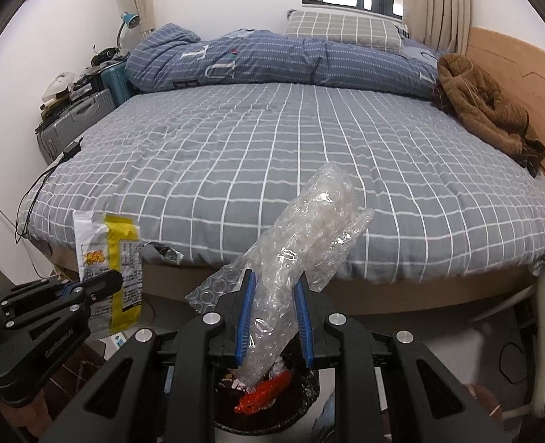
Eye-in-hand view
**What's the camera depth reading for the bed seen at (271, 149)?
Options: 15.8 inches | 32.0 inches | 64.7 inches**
15.8 inches

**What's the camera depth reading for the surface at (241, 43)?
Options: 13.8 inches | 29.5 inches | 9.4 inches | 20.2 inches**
29.5 inches

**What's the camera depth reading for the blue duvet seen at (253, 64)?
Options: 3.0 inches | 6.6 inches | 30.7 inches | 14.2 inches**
30.7 inches

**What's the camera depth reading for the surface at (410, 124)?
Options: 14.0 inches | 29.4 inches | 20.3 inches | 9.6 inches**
20.3 inches

